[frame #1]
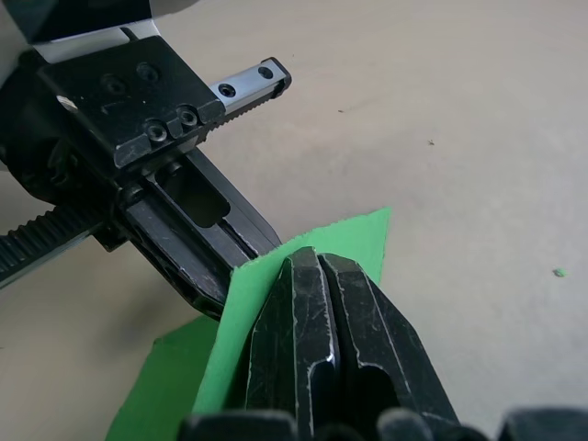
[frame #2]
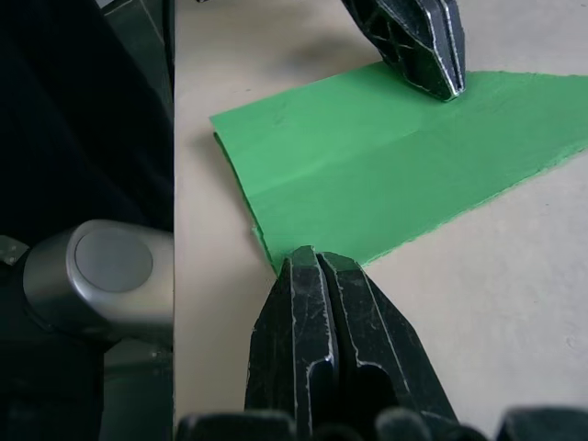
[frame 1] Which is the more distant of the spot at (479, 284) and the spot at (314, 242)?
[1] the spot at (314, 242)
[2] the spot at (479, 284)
[2] the spot at (479, 284)
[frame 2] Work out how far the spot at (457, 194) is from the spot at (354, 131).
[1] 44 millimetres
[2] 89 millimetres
[1] 44 millimetres
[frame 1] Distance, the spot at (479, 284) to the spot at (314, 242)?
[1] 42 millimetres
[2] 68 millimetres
[2] 68 millimetres
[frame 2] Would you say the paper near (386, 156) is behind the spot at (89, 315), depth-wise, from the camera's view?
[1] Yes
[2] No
[2] No
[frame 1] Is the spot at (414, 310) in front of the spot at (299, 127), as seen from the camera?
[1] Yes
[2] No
[1] Yes
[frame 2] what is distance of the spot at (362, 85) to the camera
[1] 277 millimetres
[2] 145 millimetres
[2] 145 millimetres
